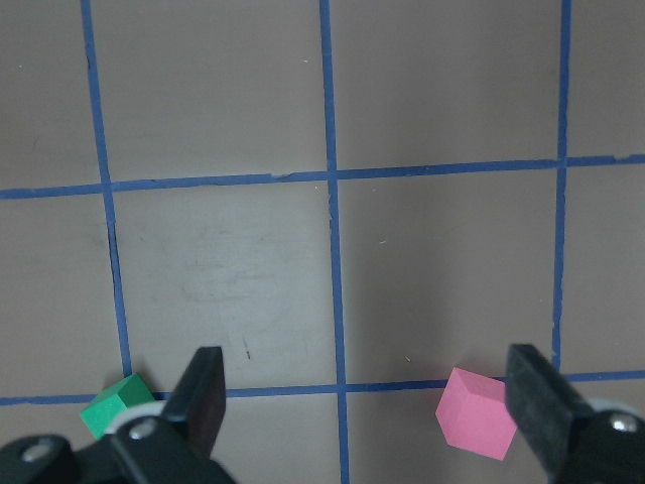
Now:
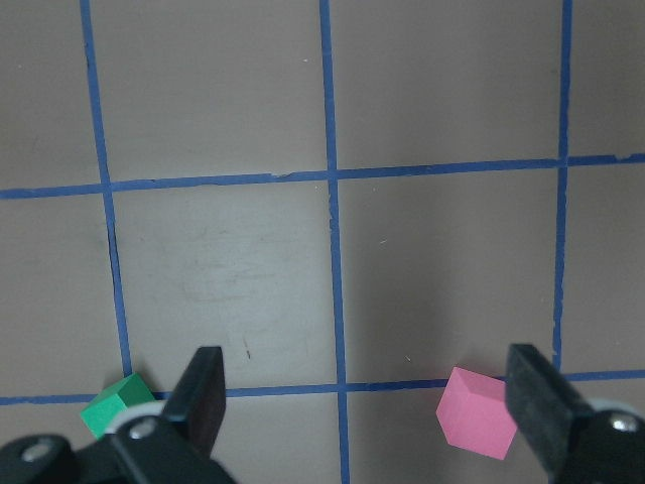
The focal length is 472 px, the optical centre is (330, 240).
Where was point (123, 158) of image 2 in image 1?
[123, 159]
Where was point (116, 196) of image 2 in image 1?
[116, 196]
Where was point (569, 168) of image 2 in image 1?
[568, 169]
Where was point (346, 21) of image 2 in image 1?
[346, 22]
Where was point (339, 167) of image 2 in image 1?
[338, 168]
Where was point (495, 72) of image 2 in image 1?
[494, 73]
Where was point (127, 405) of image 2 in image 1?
[127, 406]
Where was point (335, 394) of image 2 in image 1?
[334, 395]
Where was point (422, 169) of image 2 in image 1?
[422, 170]
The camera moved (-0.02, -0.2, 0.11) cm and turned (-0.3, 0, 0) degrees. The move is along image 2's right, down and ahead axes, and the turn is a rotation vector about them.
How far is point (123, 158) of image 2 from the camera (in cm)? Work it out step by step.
In image 1: (123, 159)
Lens distortion: small
Without the rotation = (123, 159) rotated by (0.3, 0, 0) degrees = (123, 156)
Disparity in y = 156 - 158 = -2 px, too small to triangulate
Depth by eye ≈ 48.3 cm
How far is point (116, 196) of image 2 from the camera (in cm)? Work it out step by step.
In image 1: (116, 196)
Lens distortion: small
Without the rotation = (116, 196) rotated by (0.3, 0, 0) degrees = (116, 194)
Disparity in y = 194 - 196 = -2 px, too small to triangulate
Depth by eye ≈ 48.9 cm
